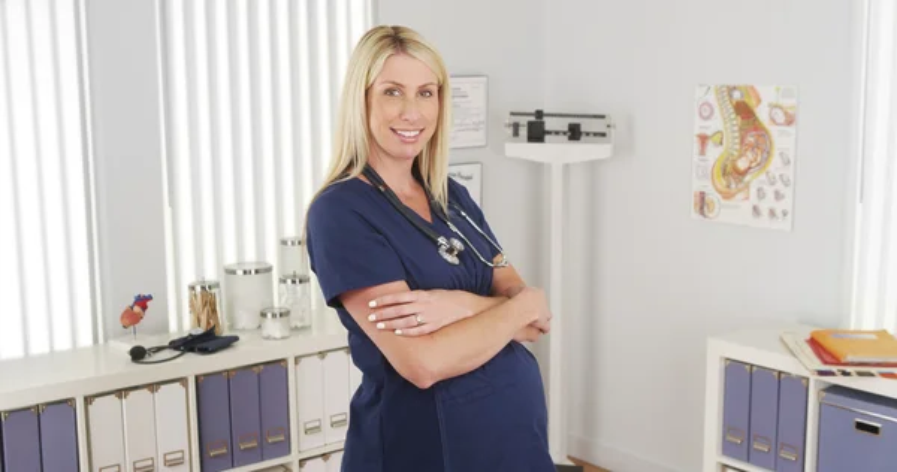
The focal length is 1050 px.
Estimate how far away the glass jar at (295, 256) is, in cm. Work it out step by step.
Opposite edges: (293, 236), (293, 274)
True span ≈ 13.2 cm
Span in the image = 274 − 236 = 38 px
Distance = focal length × true span ÷ span in the image = 1050 × 13.2 ÷ 38 = 364.7 cm
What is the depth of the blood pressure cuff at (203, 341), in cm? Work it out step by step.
Opposite edges: (175, 350), (236, 335)
True span ≈ 18.7 cm
Span in the image = √((236 − 175)² + (350 − 335)²) = 63 px
Distance = focal length × true span ÷ span in the image = 1050 × 18.7 ÷ 63 = 311.7 cm
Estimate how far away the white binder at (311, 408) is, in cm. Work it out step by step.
Opposite edges: (308, 355), (312, 449)
True span ≈ 29.6 cm
Span in the image = √((312 − 308)² + (449 − 355)²) = 94 px
Distance = focal length × true span ÷ span in the image = 1050 × 29.6 ÷ 94 = 330.6 cm
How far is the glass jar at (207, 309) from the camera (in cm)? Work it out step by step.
Opposite edges: (202, 280), (206, 330)
True span ≈ 15.5 cm
Span in the image = √((206 − 202)² + (330 − 280)²) = 50 px
Distance = focal length × true span ÷ span in the image = 1050 × 15.5 ÷ 50 = 325.5 cm
